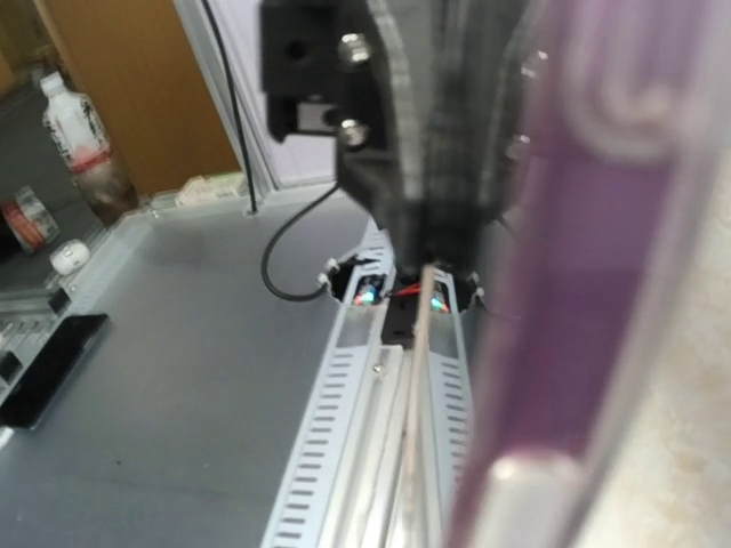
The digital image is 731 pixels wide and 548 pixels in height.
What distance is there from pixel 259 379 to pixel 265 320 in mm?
78

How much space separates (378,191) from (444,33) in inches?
1.61

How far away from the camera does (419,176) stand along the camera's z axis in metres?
0.084

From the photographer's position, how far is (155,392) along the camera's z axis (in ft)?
1.687

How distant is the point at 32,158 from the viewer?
4.064 meters

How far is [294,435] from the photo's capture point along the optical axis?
1.420 feet

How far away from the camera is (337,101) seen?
6.26 inches

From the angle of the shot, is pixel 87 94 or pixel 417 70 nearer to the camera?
pixel 417 70

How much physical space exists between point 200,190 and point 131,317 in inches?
10.45

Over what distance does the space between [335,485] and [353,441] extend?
0.038 m

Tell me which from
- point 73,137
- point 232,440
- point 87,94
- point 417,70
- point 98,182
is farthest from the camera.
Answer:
point 87,94

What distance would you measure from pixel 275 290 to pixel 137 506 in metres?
0.253

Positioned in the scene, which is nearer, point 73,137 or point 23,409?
point 23,409

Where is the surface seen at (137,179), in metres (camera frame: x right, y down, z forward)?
(-0.621, -0.264, 1.558)

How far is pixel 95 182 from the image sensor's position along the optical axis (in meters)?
0.816

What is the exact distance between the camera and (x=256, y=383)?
49.0 centimetres

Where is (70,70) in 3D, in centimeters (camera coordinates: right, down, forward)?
(-75.3, -53.1, 137.4)

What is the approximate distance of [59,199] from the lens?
319.4cm

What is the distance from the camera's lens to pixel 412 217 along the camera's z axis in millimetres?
84

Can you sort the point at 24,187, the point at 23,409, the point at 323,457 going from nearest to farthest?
the point at 323,457 < the point at 23,409 < the point at 24,187

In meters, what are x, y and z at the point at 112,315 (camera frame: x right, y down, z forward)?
(-0.285, 0.048, 0.639)

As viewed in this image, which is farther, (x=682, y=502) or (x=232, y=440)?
(x=232, y=440)

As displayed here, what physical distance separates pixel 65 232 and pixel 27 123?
284.8cm
